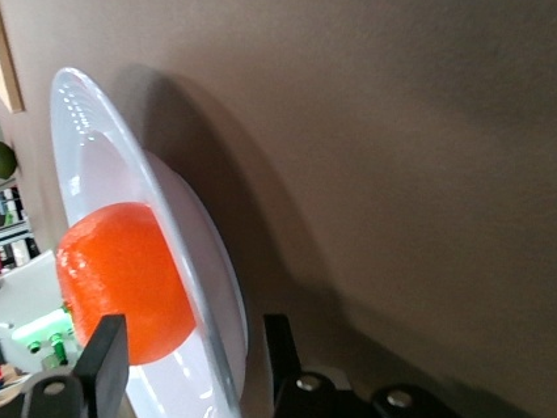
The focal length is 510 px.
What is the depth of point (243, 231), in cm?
18.9
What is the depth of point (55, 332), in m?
0.711
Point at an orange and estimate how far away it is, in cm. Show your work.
Position in the image: (114, 264)
Opposite edges: (95, 211), (147, 362)
Apparent size = √((147 − 95)² + (362 − 211)²) = 160 px
Actual size ≈ 6.2 cm
Depth = focal length × actual size / apparent size = 510 × 6.2 / 160 = 19.8 cm
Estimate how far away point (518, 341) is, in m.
0.096
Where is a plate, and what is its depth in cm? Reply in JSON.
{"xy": [185, 393], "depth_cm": 25.9}
